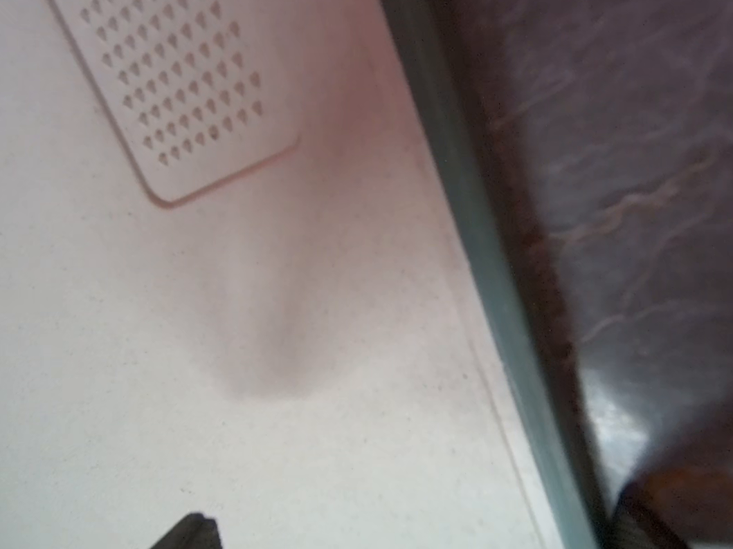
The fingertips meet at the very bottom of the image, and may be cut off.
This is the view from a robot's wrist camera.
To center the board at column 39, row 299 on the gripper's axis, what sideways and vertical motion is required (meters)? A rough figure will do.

Move 0.10 meters to the left and 0.03 meters up.

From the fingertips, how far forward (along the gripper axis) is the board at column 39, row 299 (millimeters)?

Approximately 46 millimeters.

